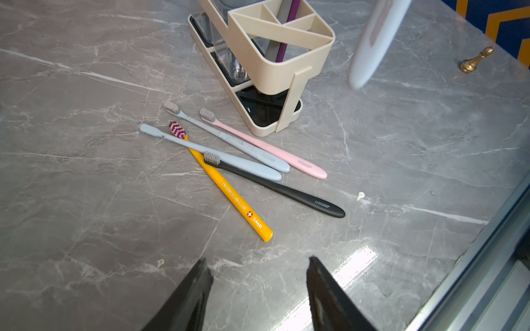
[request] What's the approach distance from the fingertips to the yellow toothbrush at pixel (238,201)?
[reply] 11.1 cm.
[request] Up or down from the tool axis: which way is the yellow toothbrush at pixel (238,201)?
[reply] Down.
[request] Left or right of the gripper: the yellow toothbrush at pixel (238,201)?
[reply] Left.
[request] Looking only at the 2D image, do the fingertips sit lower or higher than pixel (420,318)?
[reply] Higher.
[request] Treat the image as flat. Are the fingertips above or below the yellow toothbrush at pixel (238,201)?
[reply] Below.
